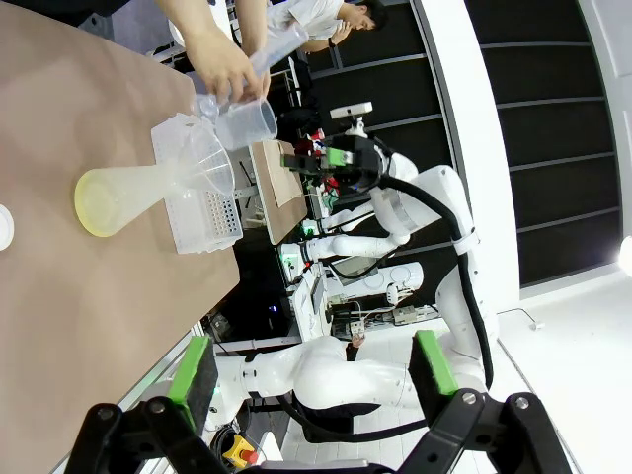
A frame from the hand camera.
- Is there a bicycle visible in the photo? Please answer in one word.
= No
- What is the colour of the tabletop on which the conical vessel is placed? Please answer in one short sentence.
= The tabletop is light brown.
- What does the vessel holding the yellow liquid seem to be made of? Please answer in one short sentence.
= It seems to be made of clear glass or plastic.
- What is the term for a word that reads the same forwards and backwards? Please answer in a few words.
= A palindrome
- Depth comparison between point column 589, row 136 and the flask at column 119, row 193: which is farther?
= point column 589, row 136
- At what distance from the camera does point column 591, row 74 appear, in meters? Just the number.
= 3.72
